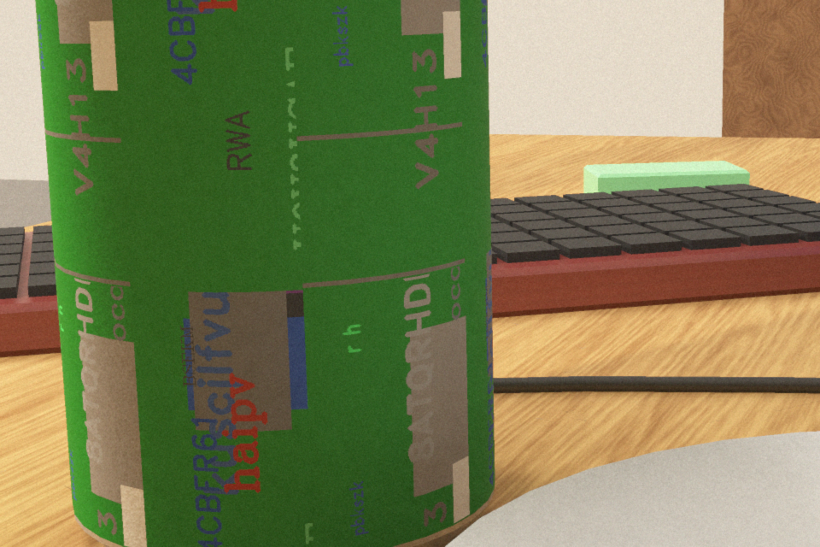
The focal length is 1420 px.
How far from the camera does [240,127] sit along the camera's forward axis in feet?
0.669

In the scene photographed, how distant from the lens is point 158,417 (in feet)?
0.707

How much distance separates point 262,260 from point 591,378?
13.4 cm

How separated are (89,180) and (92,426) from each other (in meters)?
0.039

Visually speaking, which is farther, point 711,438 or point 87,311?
point 711,438

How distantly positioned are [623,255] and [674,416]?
0.389 feet

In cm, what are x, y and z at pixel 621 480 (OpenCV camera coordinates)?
(3.2, 3.1, 21.4)

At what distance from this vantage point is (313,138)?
206 mm

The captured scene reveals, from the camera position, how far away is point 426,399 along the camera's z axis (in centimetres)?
22.2

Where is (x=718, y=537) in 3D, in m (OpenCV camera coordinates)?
(0.045, 0.038, 0.206)

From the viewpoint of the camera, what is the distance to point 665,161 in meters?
0.773

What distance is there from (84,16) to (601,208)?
0.993 feet

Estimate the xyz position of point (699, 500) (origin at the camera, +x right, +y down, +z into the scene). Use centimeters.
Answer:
(4.3, 3.4, 21.3)

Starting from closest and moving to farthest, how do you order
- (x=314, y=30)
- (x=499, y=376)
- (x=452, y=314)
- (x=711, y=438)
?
(x=314, y=30) → (x=452, y=314) → (x=711, y=438) → (x=499, y=376)

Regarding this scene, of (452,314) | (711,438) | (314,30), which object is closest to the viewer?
(314,30)

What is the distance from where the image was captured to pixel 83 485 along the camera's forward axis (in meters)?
0.232

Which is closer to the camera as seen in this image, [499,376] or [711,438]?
[711,438]

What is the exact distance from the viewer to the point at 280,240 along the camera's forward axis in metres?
0.207

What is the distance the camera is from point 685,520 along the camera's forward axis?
0.208 meters

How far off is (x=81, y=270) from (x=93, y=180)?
0.050 feet

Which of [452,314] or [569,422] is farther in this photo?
[569,422]

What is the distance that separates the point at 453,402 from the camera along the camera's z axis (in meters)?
0.227

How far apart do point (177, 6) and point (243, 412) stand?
60 mm
